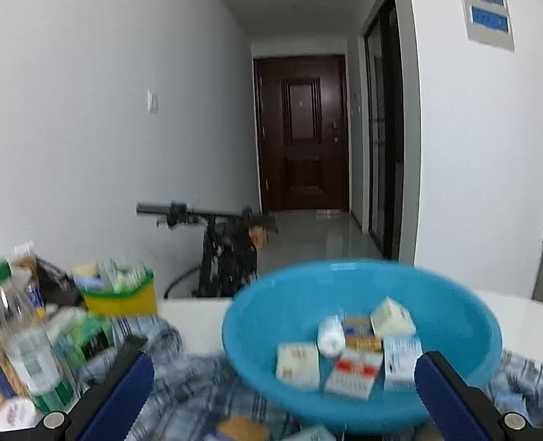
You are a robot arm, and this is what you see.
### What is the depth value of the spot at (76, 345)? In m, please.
around 0.387 meters

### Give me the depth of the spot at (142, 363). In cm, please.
around 9.4 centimeters

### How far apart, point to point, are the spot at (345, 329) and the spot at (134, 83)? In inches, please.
around 48.1 inches

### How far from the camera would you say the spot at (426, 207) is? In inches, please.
around 60.7 inches

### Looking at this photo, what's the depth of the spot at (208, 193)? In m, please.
around 2.182 meters

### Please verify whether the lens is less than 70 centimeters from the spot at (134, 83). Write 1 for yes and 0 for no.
0

